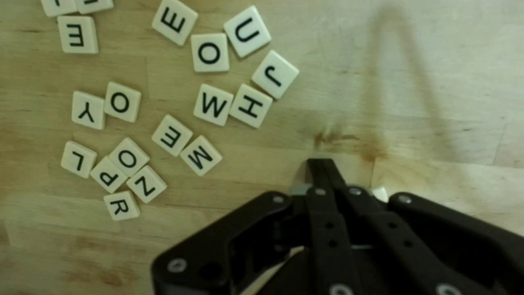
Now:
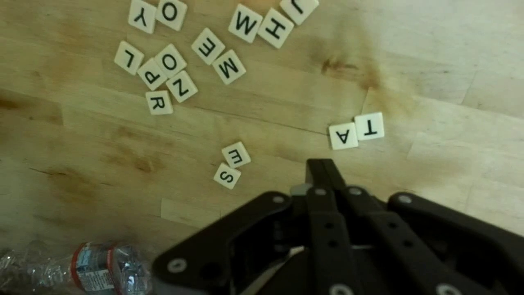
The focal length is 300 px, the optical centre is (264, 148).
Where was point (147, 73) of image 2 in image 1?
[102, 175]
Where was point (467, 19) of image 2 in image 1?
[482, 67]
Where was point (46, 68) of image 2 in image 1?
out of view
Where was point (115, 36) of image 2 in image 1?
[59, 136]
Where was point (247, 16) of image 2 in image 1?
[214, 97]
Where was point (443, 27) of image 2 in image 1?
[455, 79]
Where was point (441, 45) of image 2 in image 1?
[456, 100]
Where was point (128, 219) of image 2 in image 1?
out of view
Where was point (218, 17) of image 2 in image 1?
[179, 101]
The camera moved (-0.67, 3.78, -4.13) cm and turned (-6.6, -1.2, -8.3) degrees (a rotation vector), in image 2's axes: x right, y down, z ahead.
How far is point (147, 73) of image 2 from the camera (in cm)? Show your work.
Same point in image 1: (102, 175)
Lens distortion: small
Corrected for the turn = (102, 175) rotated by (6.6, 1.2, 8.3) degrees = (110, 117)
Shift in y = 117 − 73 = 44 px
Pixels from centre = 117 − 148 = -31 px
Depth = (focal length × move down − pixels from centre × move ahead) ÷ shift = (300 × 3.78 − (-31) × (-4.13)) ÷ 44 = (1134 − 128.03) ÷ 44 = 1005.97 ÷ 44 = 22.9 cm
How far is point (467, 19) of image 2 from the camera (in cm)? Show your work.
Same point in image 1: (482, 67)
Lens distortion: small
Corrected for the turn = (482, 67) rotated by (6.6, 1.2, 8.3) degrees = (512, 62)
Shift in x = 512 − 467 = 45 px
Pixels from centre = 512 − 264 = 248 px
Depth = (focal length × move right − pixels from centre × move ahead) ÷ shift = (300 × (-0.67) − 248 × (-4.13)) ÷ 45 = (-201 − (-1024.24)) ÷ 45 = 823.24 ÷ 45 = 18.3 cm
